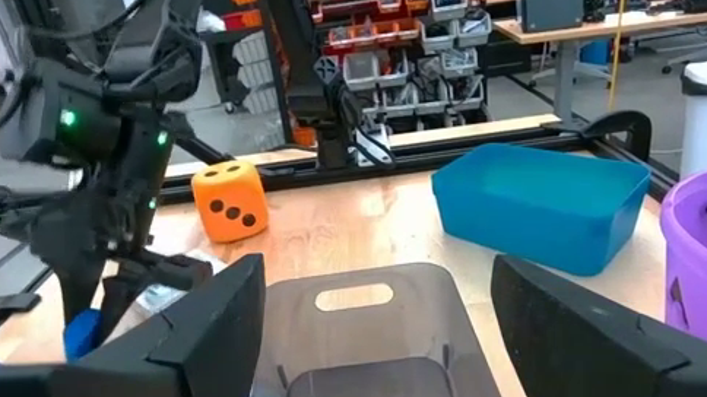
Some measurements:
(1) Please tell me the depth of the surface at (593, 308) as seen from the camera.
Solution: Its depth is about 0.077 metres.
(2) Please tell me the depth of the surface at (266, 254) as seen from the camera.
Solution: Its depth is about 0.540 metres.
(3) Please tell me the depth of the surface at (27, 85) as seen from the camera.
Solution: Its depth is about 0.329 metres.
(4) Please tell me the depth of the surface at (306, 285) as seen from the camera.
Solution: Its depth is about 0.341 metres.
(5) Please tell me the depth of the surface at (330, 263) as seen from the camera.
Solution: Its depth is about 0.504 metres.
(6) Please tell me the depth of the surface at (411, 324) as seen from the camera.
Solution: Its depth is about 0.352 metres.
